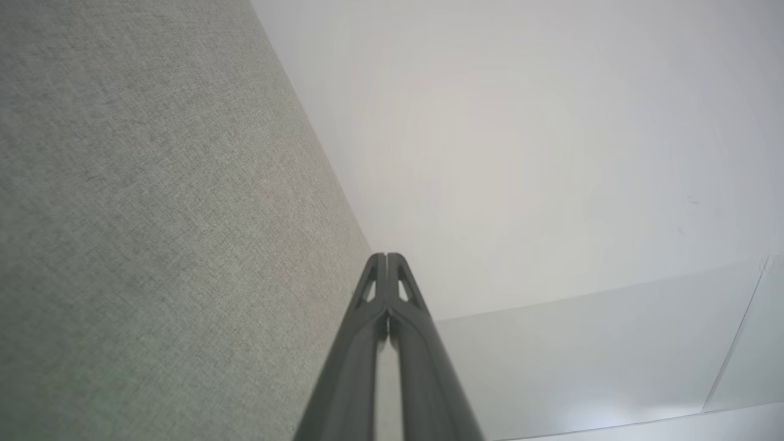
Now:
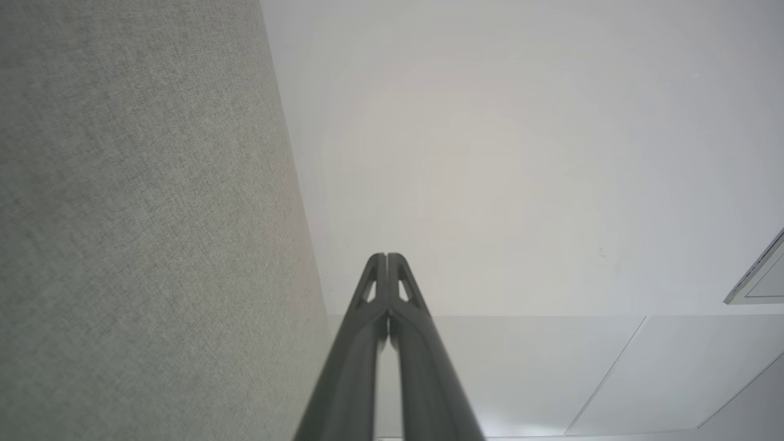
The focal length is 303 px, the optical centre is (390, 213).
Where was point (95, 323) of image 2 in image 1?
[219, 356]
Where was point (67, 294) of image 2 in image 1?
[196, 338]
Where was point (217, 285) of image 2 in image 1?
[303, 313]
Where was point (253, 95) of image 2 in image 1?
[296, 148]
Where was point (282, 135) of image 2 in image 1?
[328, 173]
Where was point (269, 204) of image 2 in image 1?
[331, 235]
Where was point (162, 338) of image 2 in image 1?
[269, 362]
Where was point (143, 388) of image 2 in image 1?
[263, 405]
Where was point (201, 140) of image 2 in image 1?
[264, 198]
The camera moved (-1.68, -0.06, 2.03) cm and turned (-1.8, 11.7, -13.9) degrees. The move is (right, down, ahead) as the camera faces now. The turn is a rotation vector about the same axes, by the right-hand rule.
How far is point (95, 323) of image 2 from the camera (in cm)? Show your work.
In image 1: (219, 356)
Lens distortion: too large to triangulate
Depth ~ 12.7 cm
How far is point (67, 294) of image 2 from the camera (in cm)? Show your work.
In image 1: (196, 338)
Lens distortion: too large to triangulate
Depth ~ 11.6 cm
